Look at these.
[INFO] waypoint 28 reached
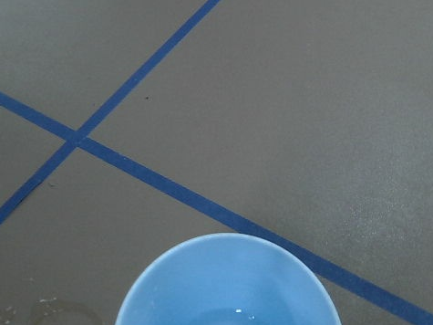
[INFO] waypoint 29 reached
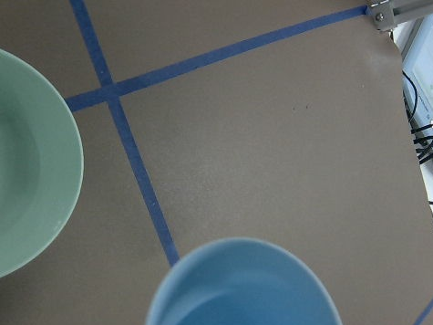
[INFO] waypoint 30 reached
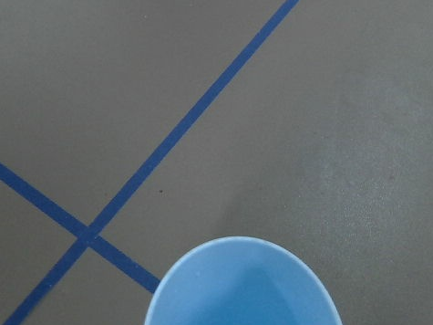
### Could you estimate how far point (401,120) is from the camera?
about 34.3 centimetres

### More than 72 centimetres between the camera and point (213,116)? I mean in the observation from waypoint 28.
no

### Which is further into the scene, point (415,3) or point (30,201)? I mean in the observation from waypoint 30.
point (415,3)

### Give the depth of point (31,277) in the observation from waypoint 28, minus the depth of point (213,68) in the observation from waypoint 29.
-11.9 centimetres

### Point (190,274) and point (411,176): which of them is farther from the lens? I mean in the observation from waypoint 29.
point (411,176)

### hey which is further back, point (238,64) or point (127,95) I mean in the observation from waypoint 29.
point (238,64)

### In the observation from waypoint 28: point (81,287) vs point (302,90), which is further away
point (302,90)

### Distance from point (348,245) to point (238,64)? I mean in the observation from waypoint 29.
about 23.6 centimetres

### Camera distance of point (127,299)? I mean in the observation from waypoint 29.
about 29.7 centimetres

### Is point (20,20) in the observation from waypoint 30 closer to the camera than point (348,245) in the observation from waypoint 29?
yes

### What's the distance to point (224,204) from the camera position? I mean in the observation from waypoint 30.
about 30.6 centimetres

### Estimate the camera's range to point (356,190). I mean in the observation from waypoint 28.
about 26.5 centimetres

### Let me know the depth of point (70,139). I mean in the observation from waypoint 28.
about 29.7 centimetres

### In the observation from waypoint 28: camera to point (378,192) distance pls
about 26.4 centimetres

